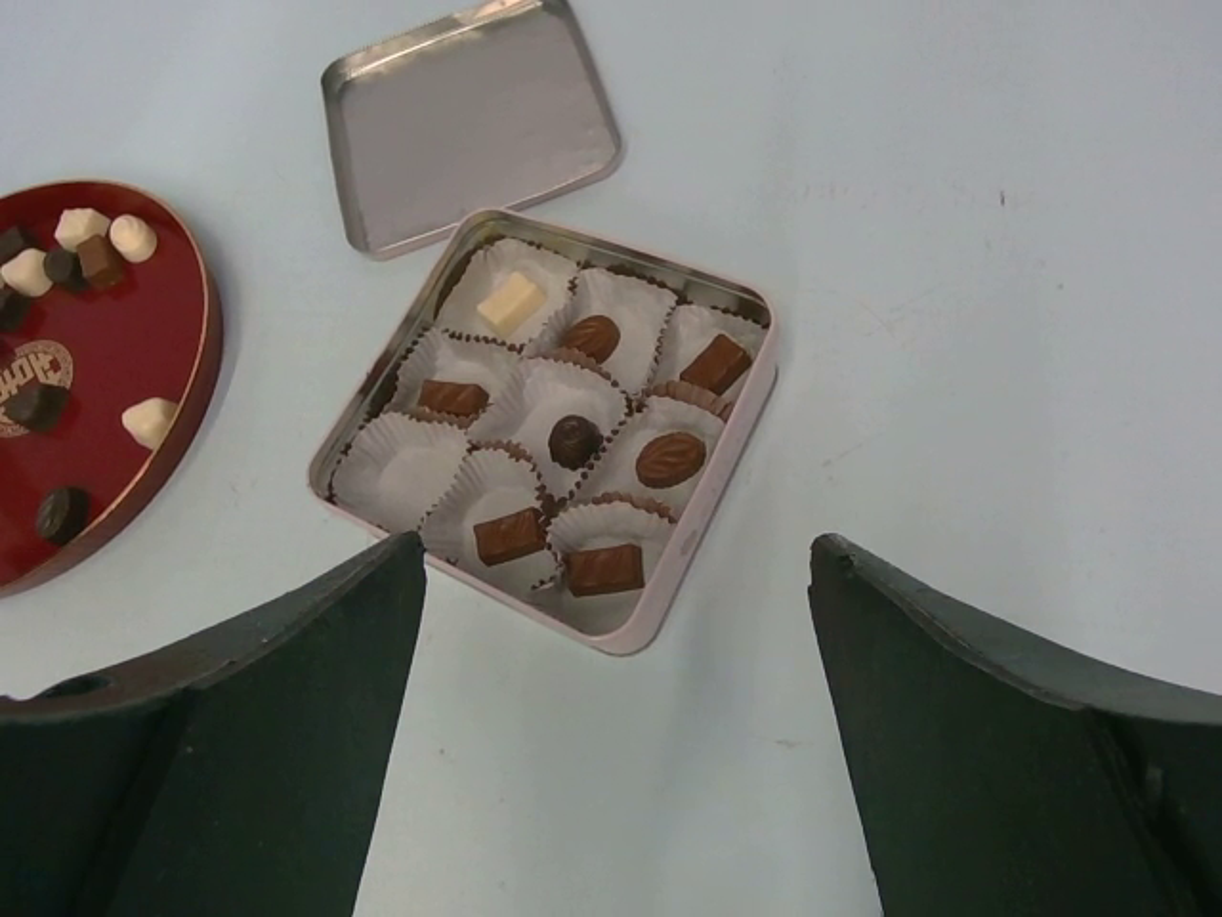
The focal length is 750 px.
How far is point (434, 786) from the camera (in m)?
0.35
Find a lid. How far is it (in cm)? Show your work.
Location: (478, 109)
Edge pixels: (334, 169), (595, 71)
Apparent span = √((595 - 334)² + (169 - 71)²) = 279 px
Physical span ≈ 18.8 cm
Distance = focal length · physical span / apparent span = 750 · 18.8 / 279 = 50.5 cm
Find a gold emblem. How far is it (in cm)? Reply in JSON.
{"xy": [41, 362], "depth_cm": 48.8}
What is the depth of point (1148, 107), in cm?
40.6
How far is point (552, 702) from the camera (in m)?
0.35
